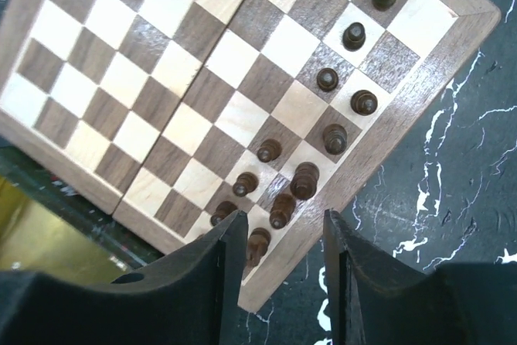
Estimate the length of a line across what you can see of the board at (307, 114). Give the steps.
Actual span: about 14.2 cm
Opposite edges: (218, 40), (374, 169)
Span in the image = sqrt((374 - 218)^2 + (169 - 40)^2) = 202 px
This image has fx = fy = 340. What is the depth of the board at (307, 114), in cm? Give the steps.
Distance from the camera = focal length * actual span / span in the image = 340 * 14.2 / 202 = 23.9 cm
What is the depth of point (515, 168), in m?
0.256
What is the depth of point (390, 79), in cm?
22.7
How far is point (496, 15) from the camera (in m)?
0.212
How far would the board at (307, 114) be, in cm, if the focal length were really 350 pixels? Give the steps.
Distance from the camera = focal length * actual span / span in the image = 350 * 14.2 / 202 = 24.6 cm
